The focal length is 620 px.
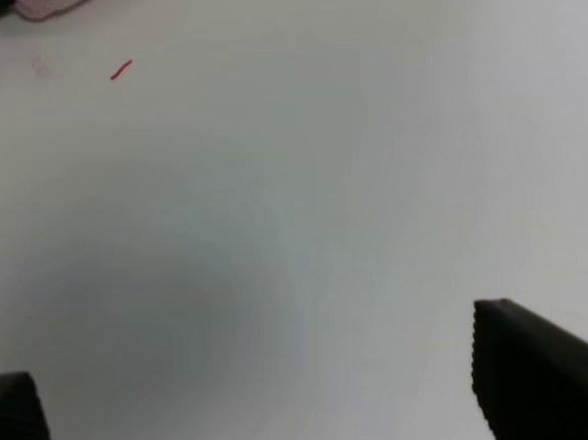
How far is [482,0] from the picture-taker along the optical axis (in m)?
0.337

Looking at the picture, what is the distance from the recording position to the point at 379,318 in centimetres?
28.2

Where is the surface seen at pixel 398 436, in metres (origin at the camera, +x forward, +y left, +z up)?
(0.268, -0.045, -0.093)

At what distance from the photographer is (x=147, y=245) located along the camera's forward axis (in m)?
0.297

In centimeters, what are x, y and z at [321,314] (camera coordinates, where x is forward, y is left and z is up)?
(28.4, -1.3, -4.3)

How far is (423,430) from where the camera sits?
0.880 feet

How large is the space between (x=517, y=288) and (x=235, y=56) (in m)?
0.183

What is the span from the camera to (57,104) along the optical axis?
0.321m

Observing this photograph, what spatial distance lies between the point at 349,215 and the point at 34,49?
18.9cm

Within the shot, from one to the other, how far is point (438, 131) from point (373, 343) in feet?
0.366

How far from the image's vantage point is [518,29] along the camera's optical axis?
1.084 ft

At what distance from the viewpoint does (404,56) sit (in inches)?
12.86

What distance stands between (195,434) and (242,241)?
89mm

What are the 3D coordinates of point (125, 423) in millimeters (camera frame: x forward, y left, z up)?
(274, 74, -90)

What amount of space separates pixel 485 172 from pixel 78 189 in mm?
200

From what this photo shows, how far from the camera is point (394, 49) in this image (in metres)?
0.328

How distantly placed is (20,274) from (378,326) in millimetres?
170

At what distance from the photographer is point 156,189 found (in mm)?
306
